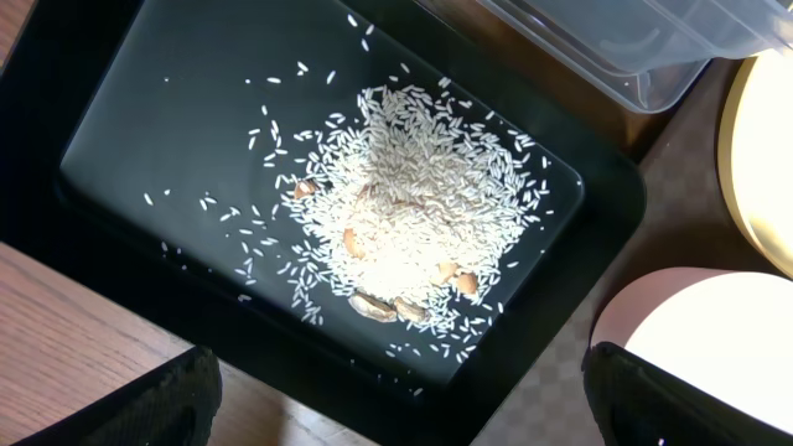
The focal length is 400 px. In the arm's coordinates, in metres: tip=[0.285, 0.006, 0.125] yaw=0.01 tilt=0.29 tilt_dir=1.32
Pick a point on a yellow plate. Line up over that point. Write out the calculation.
Yellow plate: at (756, 131)
Spot straight below the gripper: (380, 244)
Error right in the image: about 0.207 m
Error up in the image: about 0.064 m
Image right, in the arm's axes = (cos(yaw), sin(yaw)) = (cos(0.01), sin(0.01)) = (1.000, 0.010)
Image up, in the arm's axes = (-sin(yaw), cos(yaw)) = (-0.010, 1.000)
Move = error right * image right + error up * image up = 0.207 * (1.000, 0.010) + 0.064 * (-0.010, 1.000) = (0.206, 0.066) m
New position = tip + move = (0.285, 0.006) + (0.206, 0.066) = (0.491, 0.072) m
Length of the move = sqrt(0.206^2 + 0.066^2) = 0.216 m
Already lined up (within 0.02 m)? 0.216 >= 0.02, so no
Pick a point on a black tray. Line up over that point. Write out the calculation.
Black tray: at (67, 45)
Spot straight below the gripper: (380, 244)
Error right in the image: about -0.141 m
Error up in the image: about 0.095 m
Image right, in the arm's axes = (cos(yaw), sin(yaw)) = (cos(0.01), sin(0.01)) = (1.000, 0.010)
Image up, in the arm's axes = (-sin(yaw), cos(yaw)) = (-0.010, 1.000)
Move = error right * image right + error up * image up = -0.141 * (1.000, 0.010) + 0.095 * (-0.010, 1.000) = (-0.142, 0.094) m
New position = tip + move = (0.285, 0.006) + (-0.142, 0.094) = (0.143, 0.100) m
Length of the move = sqrt((-0.142)^2 + 0.094^2) = 0.170 m
Already lined up (within 0.02 m)? 0.170 >= 0.02, so no
